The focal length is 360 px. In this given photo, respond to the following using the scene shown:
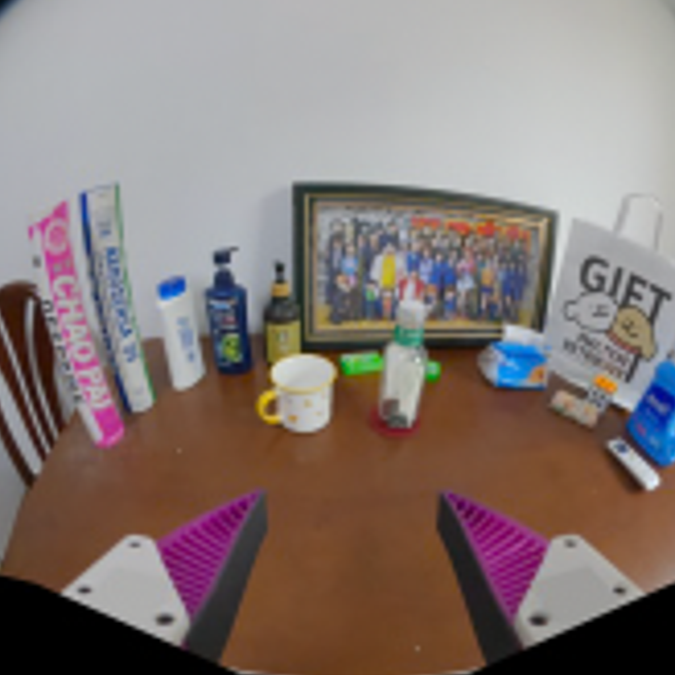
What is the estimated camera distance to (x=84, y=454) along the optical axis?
1.485 ft

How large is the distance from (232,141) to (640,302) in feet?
2.859

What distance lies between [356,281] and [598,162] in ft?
2.484

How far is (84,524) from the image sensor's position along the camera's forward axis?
342 millimetres

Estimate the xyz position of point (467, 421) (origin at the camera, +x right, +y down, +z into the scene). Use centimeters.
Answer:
(21.9, 14.1, 56.9)

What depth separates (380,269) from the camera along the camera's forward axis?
72.3cm

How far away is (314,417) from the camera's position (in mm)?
526

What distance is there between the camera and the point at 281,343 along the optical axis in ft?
2.174

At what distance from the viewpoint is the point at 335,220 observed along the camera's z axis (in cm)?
68.9

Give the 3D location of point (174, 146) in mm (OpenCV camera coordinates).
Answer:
(-340, -401, 612)

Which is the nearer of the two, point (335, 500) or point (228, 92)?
point (335, 500)

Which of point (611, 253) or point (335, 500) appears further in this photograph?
point (611, 253)

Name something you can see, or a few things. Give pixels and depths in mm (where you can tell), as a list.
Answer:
- wooden tabletop (347, 520): 401 mm
- light blue cup (516, 360): 640 mm
- blue spray bottle (668, 401)
- white bottle (179, 331): 579 mm
- white mug (298, 397): 502 mm
- green label (405, 376): 496 mm

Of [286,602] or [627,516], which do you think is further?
[627,516]

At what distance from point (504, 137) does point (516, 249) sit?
26.8 cm

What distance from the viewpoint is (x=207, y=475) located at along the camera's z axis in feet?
1.484

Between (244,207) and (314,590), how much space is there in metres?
0.679

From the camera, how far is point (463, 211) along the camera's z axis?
2.281 feet
